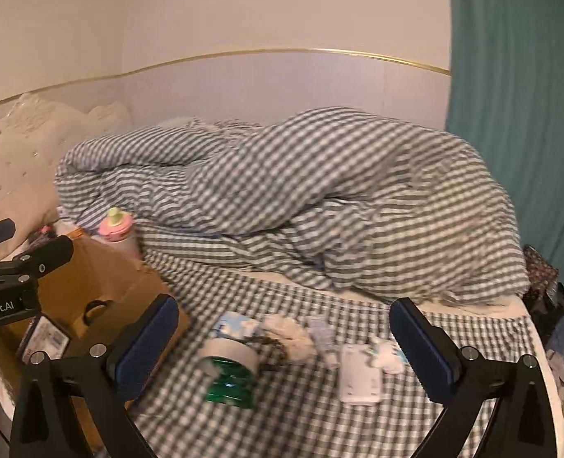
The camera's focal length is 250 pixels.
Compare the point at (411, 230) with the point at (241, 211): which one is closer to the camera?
The point at (411, 230)
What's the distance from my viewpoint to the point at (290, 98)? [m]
Approximately 1.171 m
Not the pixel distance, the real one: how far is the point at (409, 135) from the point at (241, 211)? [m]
Approximately 0.362 m
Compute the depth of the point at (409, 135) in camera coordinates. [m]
Approximately 0.418 m
